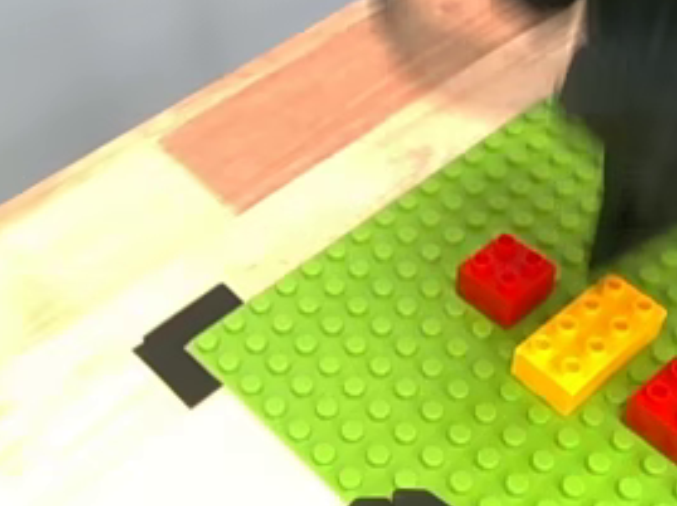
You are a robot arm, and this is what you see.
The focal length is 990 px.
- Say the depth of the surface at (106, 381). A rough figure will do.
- 17 inches.
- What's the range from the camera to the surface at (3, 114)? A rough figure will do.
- 45 inches.
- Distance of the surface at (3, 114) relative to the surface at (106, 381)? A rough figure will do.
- 30 inches.
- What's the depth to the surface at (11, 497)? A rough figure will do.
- 16 inches.
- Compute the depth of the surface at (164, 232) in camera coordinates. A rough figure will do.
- 20 inches.
